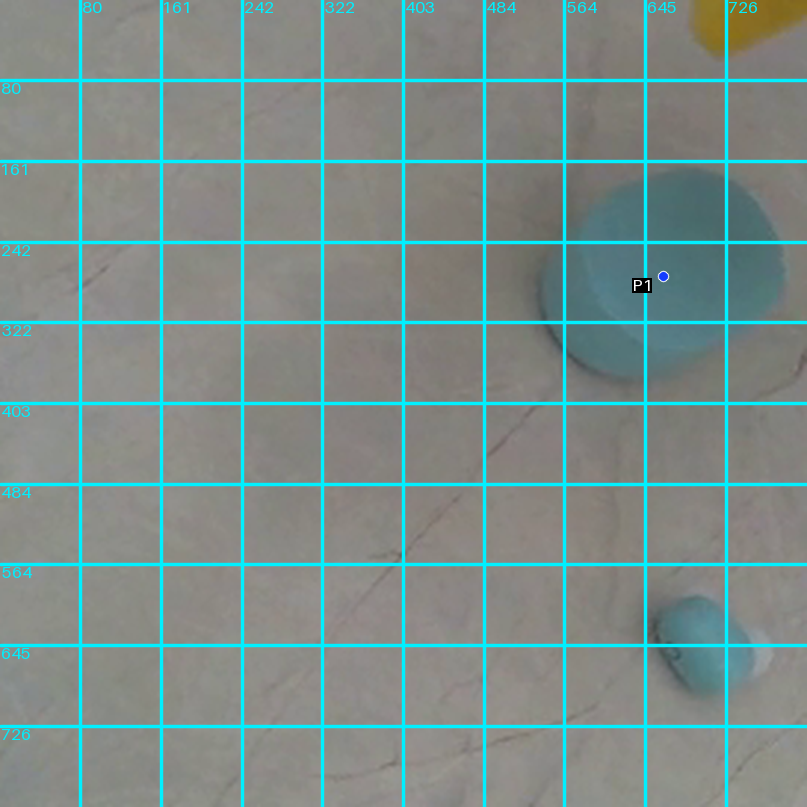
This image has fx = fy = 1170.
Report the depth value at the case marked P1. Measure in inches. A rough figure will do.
10 inches
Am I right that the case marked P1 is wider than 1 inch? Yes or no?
Yes
